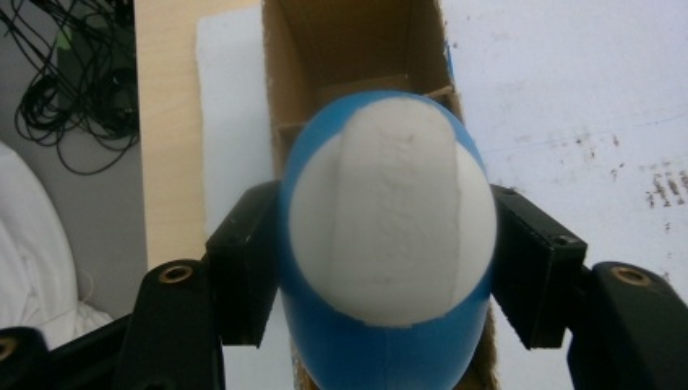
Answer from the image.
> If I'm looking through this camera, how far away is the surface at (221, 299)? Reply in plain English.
It's 7.6 centimetres away.
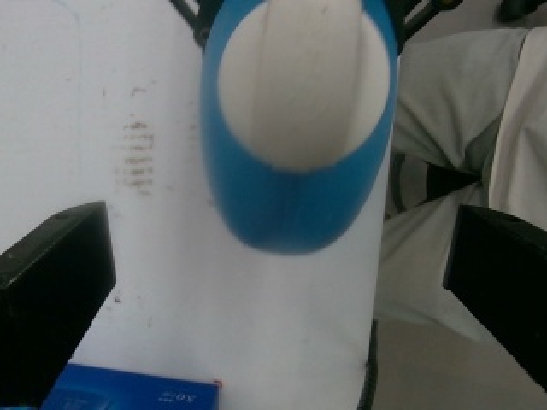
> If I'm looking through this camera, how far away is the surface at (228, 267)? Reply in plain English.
It's 36.5 centimetres away.
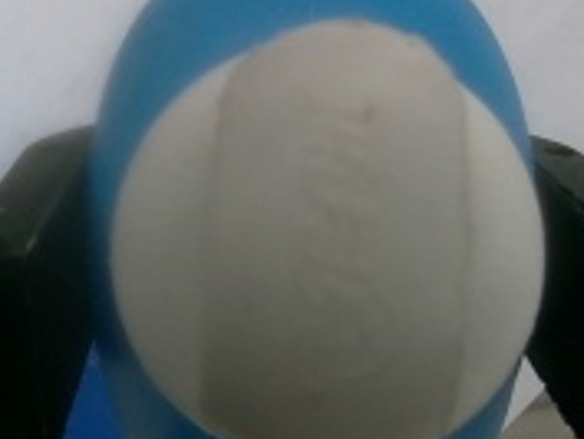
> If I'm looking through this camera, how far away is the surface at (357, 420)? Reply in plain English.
It's 7.4 centimetres away.
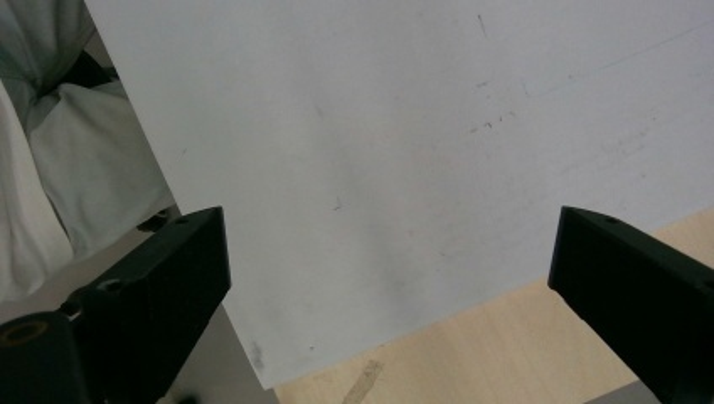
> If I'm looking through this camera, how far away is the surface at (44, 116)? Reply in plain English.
It's 36.0 centimetres away.
